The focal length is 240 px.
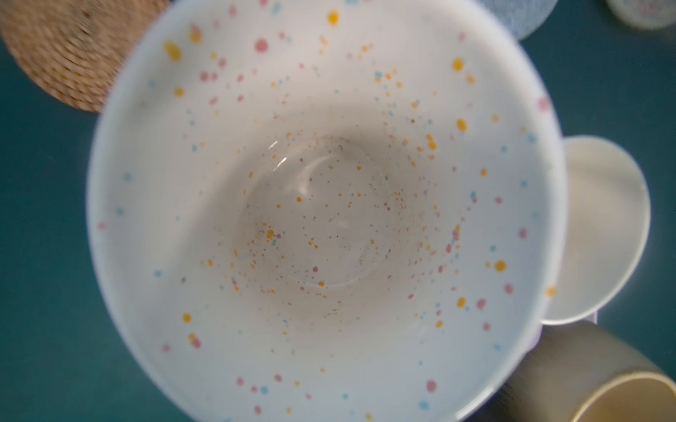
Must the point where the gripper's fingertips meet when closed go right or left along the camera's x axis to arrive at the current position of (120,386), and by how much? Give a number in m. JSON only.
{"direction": "left", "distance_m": 0.181}

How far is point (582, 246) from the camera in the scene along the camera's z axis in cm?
14.0

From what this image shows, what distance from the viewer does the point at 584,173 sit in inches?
4.97

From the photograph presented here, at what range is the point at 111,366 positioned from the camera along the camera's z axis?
0.645 feet

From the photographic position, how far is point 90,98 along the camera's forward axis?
16.4 cm

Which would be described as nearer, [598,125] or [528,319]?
[528,319]

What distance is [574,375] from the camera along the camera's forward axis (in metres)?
0.144

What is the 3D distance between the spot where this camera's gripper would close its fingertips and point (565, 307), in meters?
0.137

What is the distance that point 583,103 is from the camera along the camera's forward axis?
195mm

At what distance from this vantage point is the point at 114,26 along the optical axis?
15.7 centimetres

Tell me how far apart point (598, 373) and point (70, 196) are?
1.206ft

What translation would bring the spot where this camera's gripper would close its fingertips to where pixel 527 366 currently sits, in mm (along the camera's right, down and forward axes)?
(133, 37, 67)

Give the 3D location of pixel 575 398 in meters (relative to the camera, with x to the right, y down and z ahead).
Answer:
(0.142, 0.092, 0.138)

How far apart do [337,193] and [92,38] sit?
7.53 inches

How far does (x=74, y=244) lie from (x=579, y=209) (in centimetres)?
34.5

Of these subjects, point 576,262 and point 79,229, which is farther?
point 79,229

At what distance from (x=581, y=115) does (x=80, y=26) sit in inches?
14.76

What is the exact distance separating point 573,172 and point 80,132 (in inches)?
12.39

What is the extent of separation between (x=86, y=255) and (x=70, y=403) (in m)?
0.126

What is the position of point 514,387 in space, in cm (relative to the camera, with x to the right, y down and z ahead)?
(12.5, 10.2, 16.2)

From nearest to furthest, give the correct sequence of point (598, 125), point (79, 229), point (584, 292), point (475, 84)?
point (475, 84) → point (584, 292) → point (79, 229) → point (598, 125)

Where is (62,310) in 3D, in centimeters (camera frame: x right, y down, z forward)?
(-21.5, 6.0, 18.6)

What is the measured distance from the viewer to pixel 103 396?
0.200m

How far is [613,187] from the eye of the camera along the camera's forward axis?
12.2cm

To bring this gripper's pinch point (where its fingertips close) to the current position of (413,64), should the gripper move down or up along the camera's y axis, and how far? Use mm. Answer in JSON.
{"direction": "up", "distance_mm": 81}

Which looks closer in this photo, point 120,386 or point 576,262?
point 576,262

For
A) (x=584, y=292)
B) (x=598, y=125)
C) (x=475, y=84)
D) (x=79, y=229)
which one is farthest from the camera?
(x=598, y=125)
